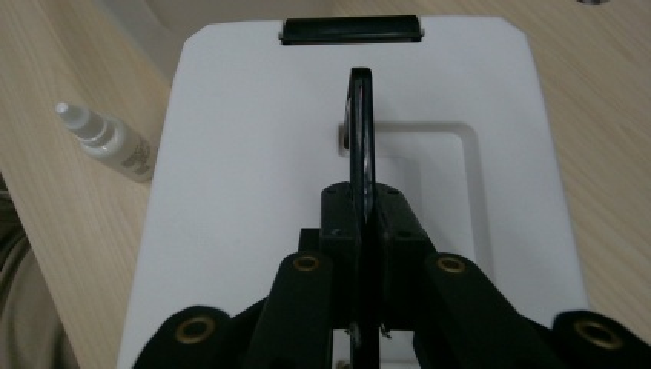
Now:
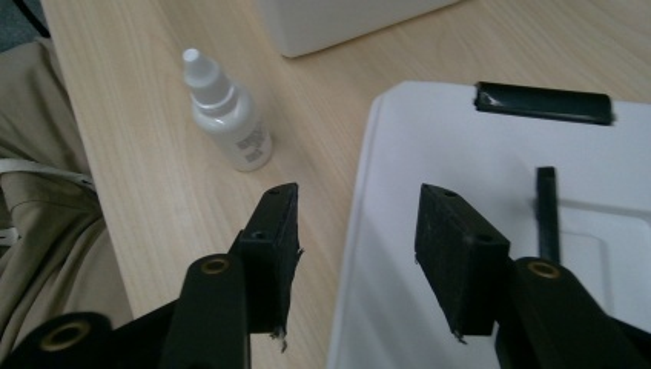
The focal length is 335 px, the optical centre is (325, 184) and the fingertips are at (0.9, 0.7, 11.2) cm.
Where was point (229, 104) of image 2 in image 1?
[107, 134]
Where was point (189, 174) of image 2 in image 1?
[94, 186]
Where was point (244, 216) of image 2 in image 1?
[142, 217]
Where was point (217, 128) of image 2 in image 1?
[102, 154]
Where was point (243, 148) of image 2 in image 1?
[128, 166]
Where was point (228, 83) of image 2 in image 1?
[101, 120]
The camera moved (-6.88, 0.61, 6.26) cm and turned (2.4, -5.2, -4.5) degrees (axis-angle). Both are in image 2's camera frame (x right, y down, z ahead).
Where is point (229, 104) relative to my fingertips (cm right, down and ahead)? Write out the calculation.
Match in image 1: (107, 134)
Lens distortion: small
Corrected for the turn = (107, 134) rotated by (-2.4, 5.2, 4.5) degrees = (153, 136)
Parallax in x = 153 - 229 = -76 px
Pixels from centre = 153 - 325 = -172 px
Depth = (focal length * move right - pixels from centre * move ahead) / parallax = (335 * (-6.88) - (-172) * 6.26) / (-76) = (-2304.8 - (-1076.72)) / (-76) = -1228.08 / (-76) = 16.2 cm
Right of the camera = (x - centre x) * depth / focal length = (229 - 325) * 16.2 / 335 = -4.6 cm
Down from the camera = (y - centre y) * depth / focal length = (104 - 184) * 16.2 / 335 = -3.9 cm
From the fingertips = (right, down, depth) - fingertips = (-4.6, -3.9, 16.2) - (0.9, 0.7, 11.2) = (-5.5, -4.6, 5.0) cm
Would the fingertips close on that exact spot? no
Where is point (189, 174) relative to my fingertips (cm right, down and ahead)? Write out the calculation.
Match in image 1: (94, 186)
Lens distortion: small
Corrected for the turn = (94, 186) rotated by (-2.4, 5.2, 4.5) degrees = (136, 184)
Parallax in x = 136 - 189 = -53 px
Pixels from centre = 136 - 325 = -189 px
Depth = (focal length * move right - pixels from centre * move ahead) / parallax = (335 * (-6.88) - (-189) * 6.26) / (-53) = (-2304.8 - (-1183.14)) / (-53) = -1121.66 / (-53) = 21.2 cm
Right of the camera = (x - centre x) * depth / focal length = (189 - 325) * 21.2 / 335 = -8.6 cm
Down from the camera = (y - centre y) * depth / focal length = (174 - 184) * 21.2 / 335 = -0.6 cm
From the fingertips = (right, down, depth) - fingertips = (-8.6, -0.6, 21.2) - (0.9, 0.7, 11.2) = (-9.5, -1.3, 10.0) cm
Would the fingertips close on that exact spot? no
